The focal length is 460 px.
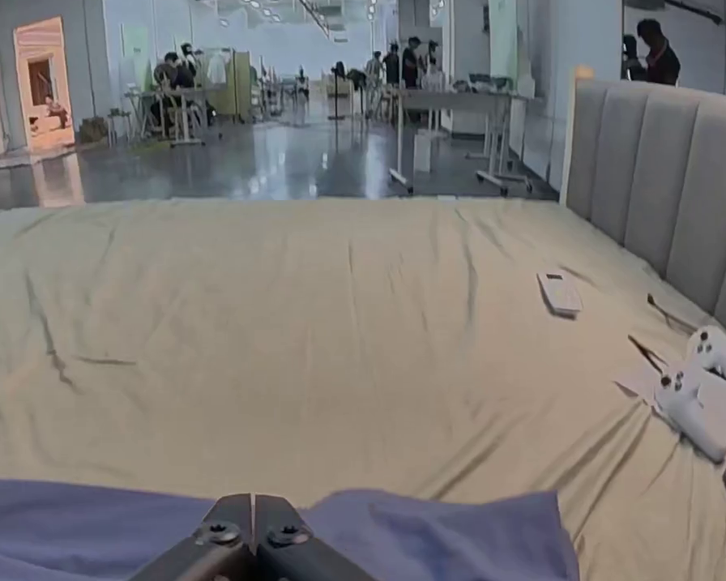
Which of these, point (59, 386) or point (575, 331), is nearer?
point (59, 386)

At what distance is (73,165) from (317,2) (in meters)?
4.587

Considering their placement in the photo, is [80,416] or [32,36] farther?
[32,36]

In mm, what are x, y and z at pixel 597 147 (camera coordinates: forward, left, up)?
(1002, -576, 335)

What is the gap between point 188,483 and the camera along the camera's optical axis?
0.342 metres

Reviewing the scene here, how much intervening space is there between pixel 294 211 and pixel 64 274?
0.532 metres

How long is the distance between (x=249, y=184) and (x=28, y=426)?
3.377 m

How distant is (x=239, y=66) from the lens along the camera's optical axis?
251.13 inches

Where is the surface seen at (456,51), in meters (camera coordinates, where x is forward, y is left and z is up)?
(5.426, -1.327, 3.029)

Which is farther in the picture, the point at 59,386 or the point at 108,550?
the point at 59,386

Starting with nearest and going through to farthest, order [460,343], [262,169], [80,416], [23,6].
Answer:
[80,416] → [460,343] → [262,169] → [23,6]

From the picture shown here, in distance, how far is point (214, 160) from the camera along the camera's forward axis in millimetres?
4462

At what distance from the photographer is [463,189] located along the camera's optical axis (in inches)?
135.96

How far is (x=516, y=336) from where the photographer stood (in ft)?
1.945

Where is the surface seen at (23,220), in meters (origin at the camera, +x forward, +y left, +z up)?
(1.012, 0.920, 0.207)

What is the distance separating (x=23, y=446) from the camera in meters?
0.339

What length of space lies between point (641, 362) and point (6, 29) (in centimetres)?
884.1

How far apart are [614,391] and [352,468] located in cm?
32.9

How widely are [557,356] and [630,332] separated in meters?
0.159

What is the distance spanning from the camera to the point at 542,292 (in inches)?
28.13

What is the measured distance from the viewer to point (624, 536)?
317 millimetres

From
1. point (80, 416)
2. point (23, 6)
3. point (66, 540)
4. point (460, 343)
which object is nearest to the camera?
point (66, 540)

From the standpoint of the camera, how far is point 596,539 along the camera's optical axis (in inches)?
12.42
